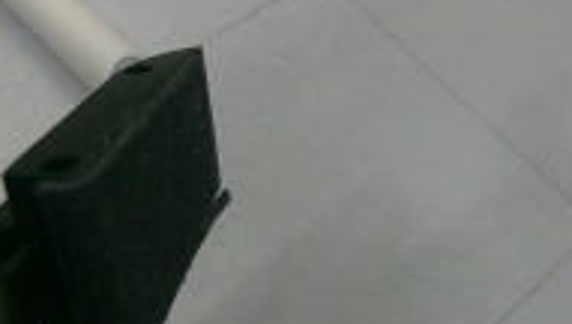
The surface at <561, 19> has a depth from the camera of 151 millimetres.
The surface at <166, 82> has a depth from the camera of 92 millimetres.
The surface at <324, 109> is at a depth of 147 millimetres.
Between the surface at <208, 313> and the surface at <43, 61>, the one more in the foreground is the surface at <208, 313>.
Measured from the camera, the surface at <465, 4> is 157 millimetres away.
